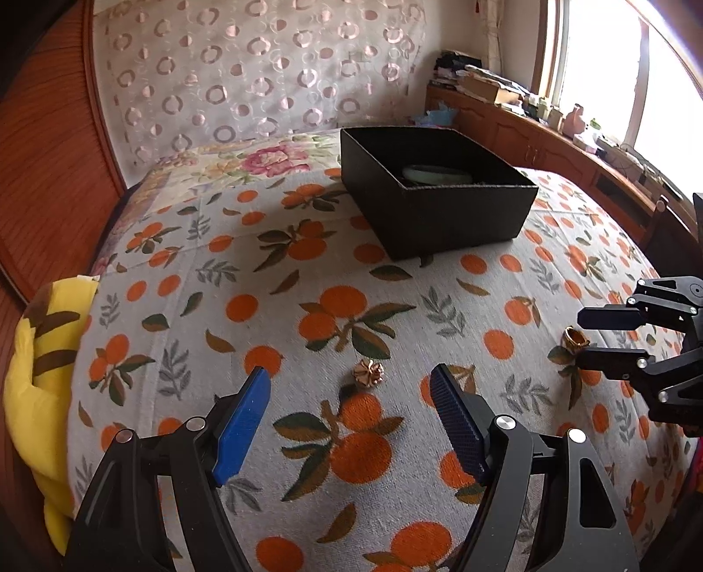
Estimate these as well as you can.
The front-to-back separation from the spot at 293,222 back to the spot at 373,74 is 1256 mm.
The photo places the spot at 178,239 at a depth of 200 mm.
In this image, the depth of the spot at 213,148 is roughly 1016 mm.
